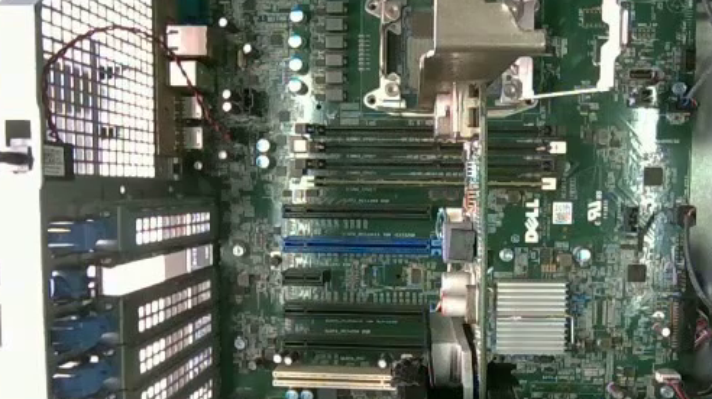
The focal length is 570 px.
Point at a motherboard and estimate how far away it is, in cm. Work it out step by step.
Pixel: (502, 204)
Endpoints: (195, 166), (689, 156)
Apparent span = sqrt((689 - 195)^2 + (166 - 156)^2) = 494 px
Actual span ≈ 29.5 cm
Distance = focal length * actual span / apparent span = 570 * 29.5 / 494 = 34.0 cm
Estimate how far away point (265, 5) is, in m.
0.344
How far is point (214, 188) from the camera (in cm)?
35.3
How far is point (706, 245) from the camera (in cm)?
35.2
